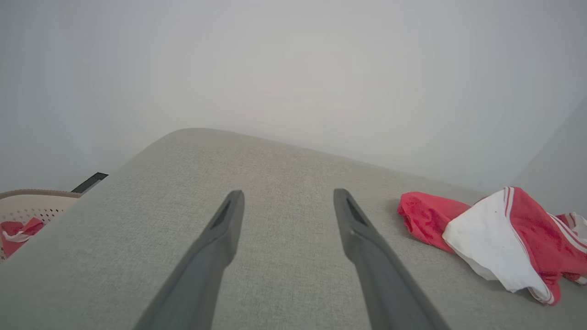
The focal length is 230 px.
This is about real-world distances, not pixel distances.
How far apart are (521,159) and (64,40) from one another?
132.6cm

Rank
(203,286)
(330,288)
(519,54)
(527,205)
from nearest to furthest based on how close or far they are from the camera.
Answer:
(203,286), (330,288), (527,205), (519,54)

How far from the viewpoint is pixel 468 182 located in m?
0.704

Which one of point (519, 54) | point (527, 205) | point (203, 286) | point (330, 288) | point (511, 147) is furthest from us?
point (511, 147)

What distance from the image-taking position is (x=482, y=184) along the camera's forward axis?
0.709 metres

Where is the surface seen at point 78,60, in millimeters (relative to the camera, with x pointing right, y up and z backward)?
(-560, 257, -565)

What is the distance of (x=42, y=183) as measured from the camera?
58.5cm

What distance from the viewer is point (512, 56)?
1.690 feet

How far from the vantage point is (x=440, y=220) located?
30.2cm

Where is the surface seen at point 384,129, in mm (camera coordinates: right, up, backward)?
(257, 80, -624)

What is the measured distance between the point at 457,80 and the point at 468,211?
404 mm

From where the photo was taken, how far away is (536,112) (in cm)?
58.6

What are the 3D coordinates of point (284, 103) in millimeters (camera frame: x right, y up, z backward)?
(-19, 144, -596)

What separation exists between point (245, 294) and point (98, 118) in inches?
29.11

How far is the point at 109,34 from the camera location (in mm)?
527

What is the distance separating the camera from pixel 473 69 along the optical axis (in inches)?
21.06

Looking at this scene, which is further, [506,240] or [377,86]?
[377,86]

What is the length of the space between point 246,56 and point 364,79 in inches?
11.49

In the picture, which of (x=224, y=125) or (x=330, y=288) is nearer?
(x=330, y=288)

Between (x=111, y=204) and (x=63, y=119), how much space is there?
0.558 meters

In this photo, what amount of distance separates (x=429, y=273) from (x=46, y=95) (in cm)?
88.3

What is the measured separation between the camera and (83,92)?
24.27 inches

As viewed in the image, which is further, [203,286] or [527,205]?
[527,205]
